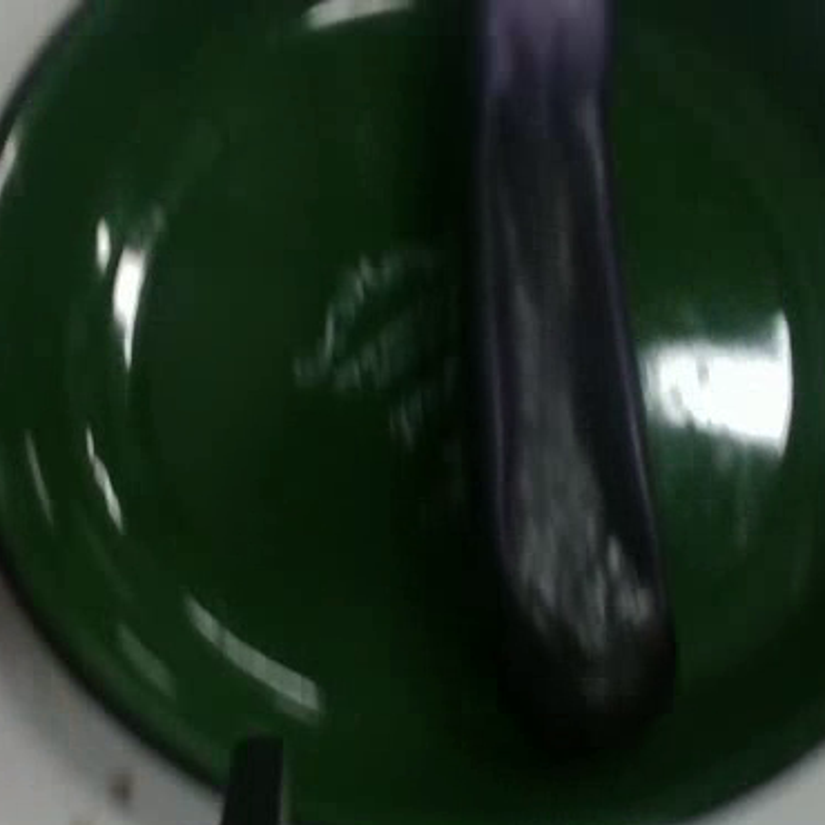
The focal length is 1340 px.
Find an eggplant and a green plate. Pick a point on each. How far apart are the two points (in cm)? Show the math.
Eggplant: pixel (558, 444), depth ≈ 27.3 cm
Green plate: pixel (88, 444), depth ≈ 29.6 cm
Gap across the image ≈ 10.0 cm
Depth gap = 29.6 − 27.3 = 2.3 cm
Distance = √(gap across the image² + depth gap²) = √(10.0² + 2.3²) = 10.3 cm
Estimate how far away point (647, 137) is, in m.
0.317
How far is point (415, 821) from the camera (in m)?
0.262
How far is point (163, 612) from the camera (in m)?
0.290
